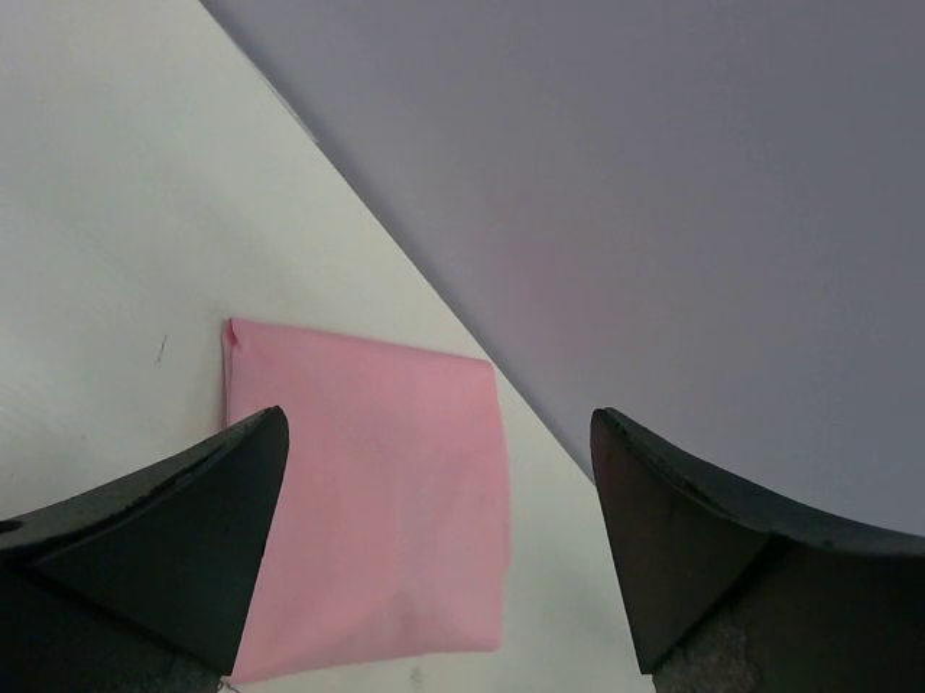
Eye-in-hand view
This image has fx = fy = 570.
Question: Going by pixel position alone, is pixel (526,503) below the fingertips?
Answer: yes

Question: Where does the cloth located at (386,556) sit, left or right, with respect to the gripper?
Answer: left

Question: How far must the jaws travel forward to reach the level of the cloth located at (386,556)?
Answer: 0.063 m

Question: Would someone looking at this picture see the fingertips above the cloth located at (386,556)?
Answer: yes

